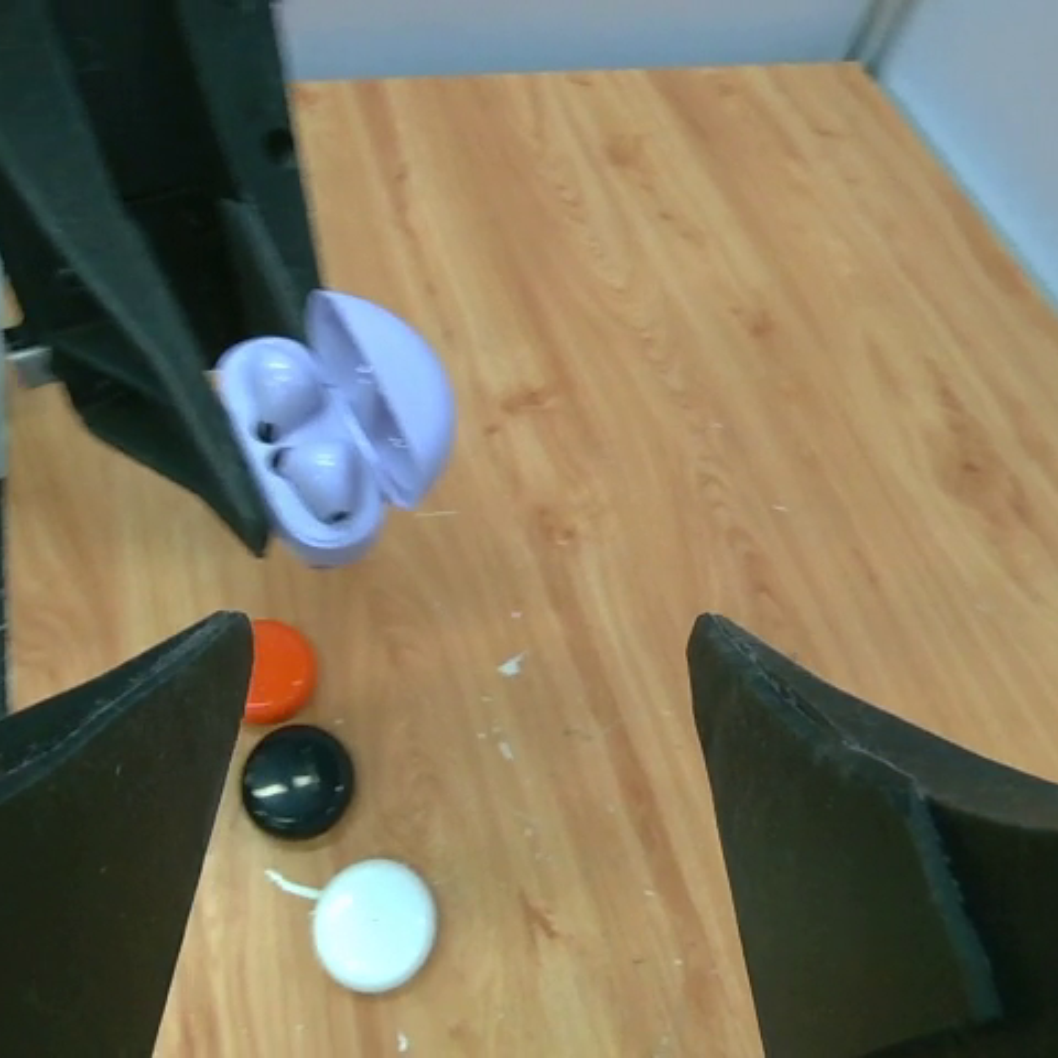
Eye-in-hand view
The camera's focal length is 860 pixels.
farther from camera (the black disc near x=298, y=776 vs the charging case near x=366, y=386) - The black disc.
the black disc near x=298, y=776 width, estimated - 4.6 cm.
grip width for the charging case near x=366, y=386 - 4.3 cm.
